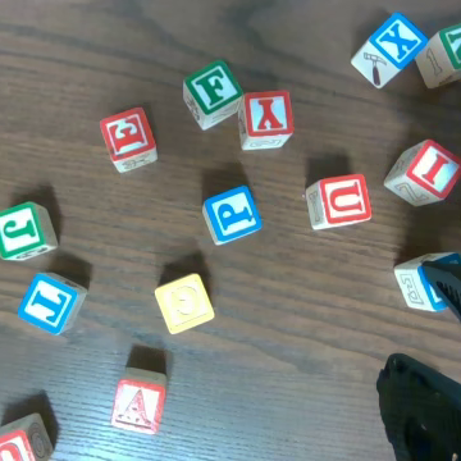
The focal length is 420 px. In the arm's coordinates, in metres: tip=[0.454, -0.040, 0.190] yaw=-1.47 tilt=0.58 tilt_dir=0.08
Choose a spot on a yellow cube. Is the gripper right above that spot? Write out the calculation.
Yellow cube: pixel (181, 295)
Going straight down, the gripper lands at: (168, 316)
Gap right in the image: about 0.007 m
Gap up in the image: about 0.013 m
Image right, in the arm's axes = (cos(yaw), sin(yaw)) = (cos(-1.47), sin(-1.47)) = (0.101, -0.995)
Image up, in the arm's axes = (-sin(yaw), cos(yaw)) = (0.995, 0.101)
Move = gap right * image right + gap up * image up = 0.007 * (0.101, -0.995) + 0.013 * (0.995, 0.101) = (0.014, -0.006) m
Goal = tip + move = (0.454, -0.040) + (0.014, -0.006) = (0.468, -0.046) m
Length of the move = sqrt(0.014^2 + (-0.006)^2) = 0.015 m
Lined up (within 0.02 m)? 0.015 < 0.02, so yes
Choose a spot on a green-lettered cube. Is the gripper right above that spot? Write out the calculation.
Green-lettered cube: pixel (22, 223)
Going straight down, the gripper lands at: (168, 316)
Gap right in the image: about -0.095 m
Gap up in the image: about 0.058 m
Image right, in the arm's axes = (cos(yaw), sin(yaw)) = (cos(-1.47), sin(-1.47)) = (0.101, -0.995)
Image up, in the arm's axes = (-sin(yaw), cos(yaw)) = (0.995, 0.101)
Move = gap right * image right + gap up * image up = -0.095 * (0.101, -0.995) + 0.058 * (0.995, 0.101) = (0.048, 0.100) m
Goal = tip + move = (0.454, -0.040) + (0.048, 0.100) = (0.502, 0.060) m
Length of the move = sqrt(0.048^2 + 0.100^2) = 0.111 m
Lined up (within 0.02 m)? 0.111 >= 0.02, so no
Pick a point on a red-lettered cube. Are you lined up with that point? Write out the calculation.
Red-lettered cube: pixel (124, 127)
Going straight down, the gripper lands at: (168, 316)
Gap right in the image: about -0.030 m
Gap up in the image: about 0.122 m
Image right, in the arm's axes = (cos(yaw), sin(yaw)) = (cos(-1.47), sin(-1.47)) = (0.101, -0.995)
Image up, in the arm's axes = (-sin(yaw), cos(yaw)) = (0.995, 0.101)
Move = gap right * image right + gap up * image up = -0.030 * (0.101, -0.995) + 0.122 * (0.995, 0.101) = (0.118, 0.042) m
Goal = tip + move = (0.454, -0.040) + (0.118, 0.042) = (0.572, 0.002) m
Length of the move = sqrt(0.118^2 + 0.042^2) = 0.125 m
Lined up (within 0.02 m)? 0.125 >= 0.02, so no
